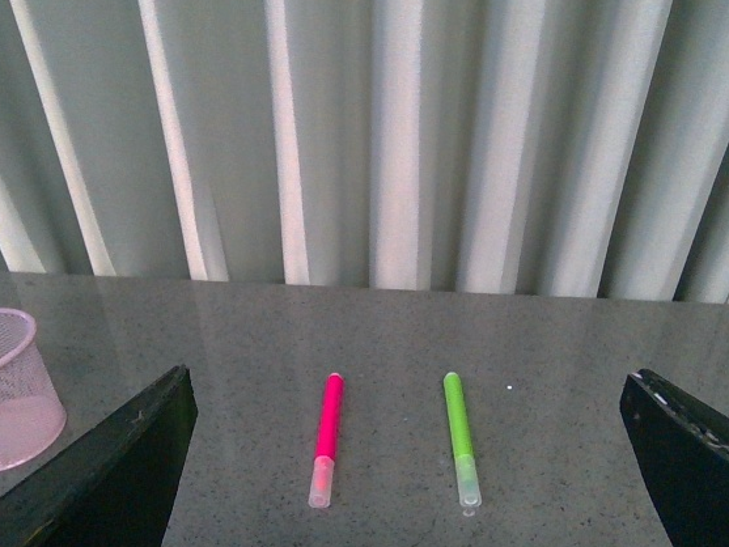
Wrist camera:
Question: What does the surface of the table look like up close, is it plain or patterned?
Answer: It is dark grey with a fine speckled texture.

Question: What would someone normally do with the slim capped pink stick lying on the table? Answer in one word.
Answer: Write

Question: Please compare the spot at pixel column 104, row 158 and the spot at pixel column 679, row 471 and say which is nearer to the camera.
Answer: The spot at pixel column 679, row 471

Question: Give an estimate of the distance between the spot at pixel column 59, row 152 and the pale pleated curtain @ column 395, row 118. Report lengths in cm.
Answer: Roughly 37.9 centimeters

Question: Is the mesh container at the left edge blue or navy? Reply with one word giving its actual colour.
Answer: Pink

